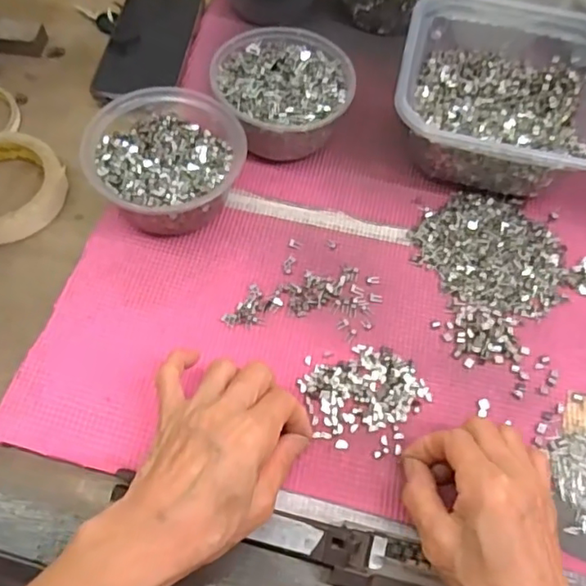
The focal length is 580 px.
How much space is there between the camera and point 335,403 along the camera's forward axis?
0.392 metres

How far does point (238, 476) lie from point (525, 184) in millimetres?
325

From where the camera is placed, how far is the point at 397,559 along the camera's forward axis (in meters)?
0.341

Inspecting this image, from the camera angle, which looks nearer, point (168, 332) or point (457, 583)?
point (457, 583)

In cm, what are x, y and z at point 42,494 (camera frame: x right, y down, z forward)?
(-15.8, 12.7, 36.8)

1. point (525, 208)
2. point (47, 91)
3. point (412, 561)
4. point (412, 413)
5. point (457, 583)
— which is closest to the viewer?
point (457, 583)

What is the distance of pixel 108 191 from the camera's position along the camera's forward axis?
0.409 meters

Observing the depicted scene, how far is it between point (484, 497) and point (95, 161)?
33.4 cm

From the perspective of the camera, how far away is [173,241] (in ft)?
1.483

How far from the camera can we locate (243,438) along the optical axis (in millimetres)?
312

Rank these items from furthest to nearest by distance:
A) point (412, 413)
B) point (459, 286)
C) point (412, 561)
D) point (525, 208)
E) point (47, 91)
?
point (47, 91) > point (525, 208) > point (459, 286) > point (412, 413) > point (412, 561)

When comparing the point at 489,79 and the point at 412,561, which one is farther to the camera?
the point at 489,79

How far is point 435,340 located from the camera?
16.59 inches

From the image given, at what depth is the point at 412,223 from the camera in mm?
472

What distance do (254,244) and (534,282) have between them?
0.217m

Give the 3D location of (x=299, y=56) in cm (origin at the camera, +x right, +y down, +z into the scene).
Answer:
(0.6, -19.9, 49.0)

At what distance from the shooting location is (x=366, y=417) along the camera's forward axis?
38.9cm

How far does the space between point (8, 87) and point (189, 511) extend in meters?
0.437

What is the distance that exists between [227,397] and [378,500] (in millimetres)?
119

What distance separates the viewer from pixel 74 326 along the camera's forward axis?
16.18 inches

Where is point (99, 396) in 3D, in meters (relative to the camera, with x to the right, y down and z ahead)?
(-0.129, 0.069, 0.389)

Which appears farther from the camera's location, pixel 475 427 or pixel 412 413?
pixel 412 413

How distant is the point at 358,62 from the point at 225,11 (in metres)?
0.154
